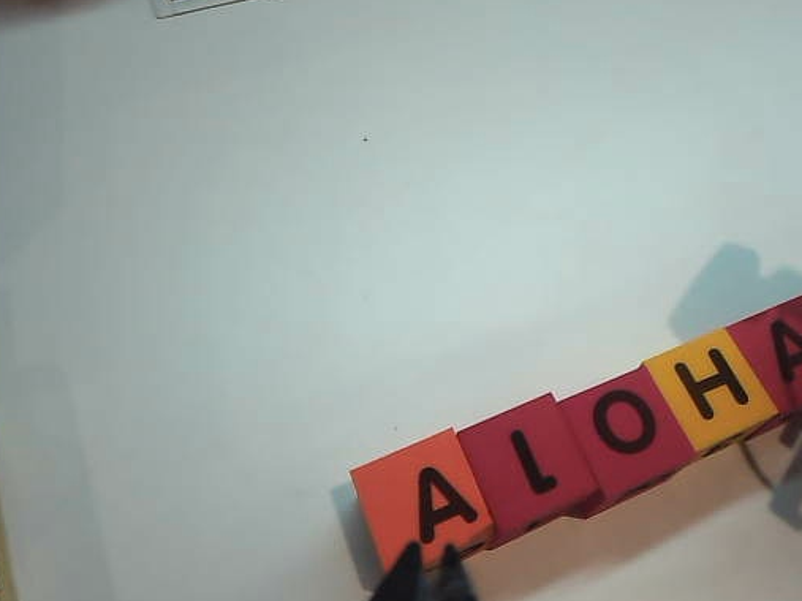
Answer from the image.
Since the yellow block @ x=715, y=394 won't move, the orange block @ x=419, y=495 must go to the right in the image to meet it.
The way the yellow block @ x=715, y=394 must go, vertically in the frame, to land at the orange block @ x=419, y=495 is down.
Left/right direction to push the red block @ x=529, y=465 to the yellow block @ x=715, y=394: right.
